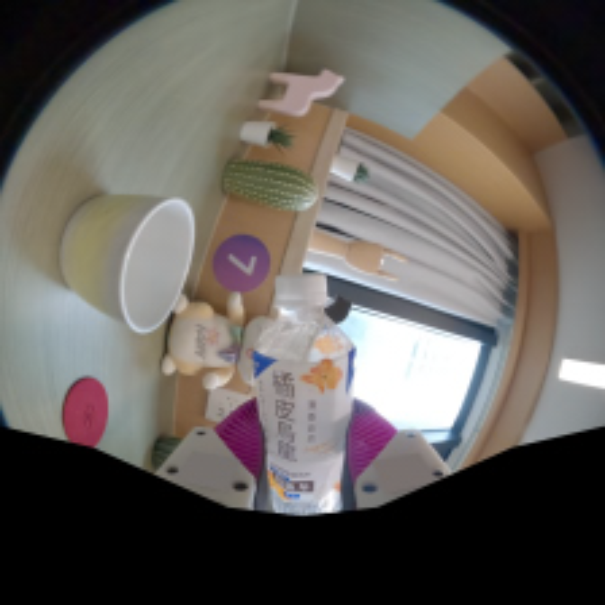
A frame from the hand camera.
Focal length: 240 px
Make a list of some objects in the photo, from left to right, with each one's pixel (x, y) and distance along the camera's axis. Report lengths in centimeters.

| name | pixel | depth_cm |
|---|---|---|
| white paper cup | [128, 255] | 9.3 |
| green cactus | [163, 446] | 32.6 |
| plush toy | [198, 338] | 34.8 |
| white power socket | [222, 403] | 45.6 |
| purple round disc | [241, 263] | 45.8 |
| small potted plant | [255, 133] | 36.3 |
| green cactus | [274, 185] | 38.3 |
| small potted plant | [347, 168] | 50.6 |
| wooden hand model | [368, 257] | 59.7 |
| window | [419, 365] | 121.8 |
| white curtain | [460, 257] | 88.0 |

